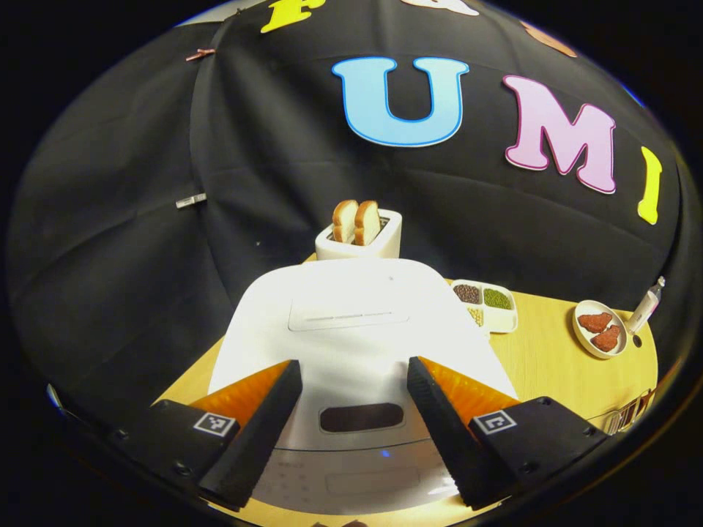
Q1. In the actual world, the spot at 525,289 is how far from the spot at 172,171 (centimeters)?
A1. 114.6

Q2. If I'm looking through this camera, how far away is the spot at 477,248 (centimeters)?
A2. 54.5

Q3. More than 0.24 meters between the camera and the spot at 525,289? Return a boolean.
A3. true

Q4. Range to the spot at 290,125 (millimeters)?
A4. 517

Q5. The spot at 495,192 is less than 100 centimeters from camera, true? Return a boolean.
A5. true

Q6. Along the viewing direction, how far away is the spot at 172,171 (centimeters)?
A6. 51.7

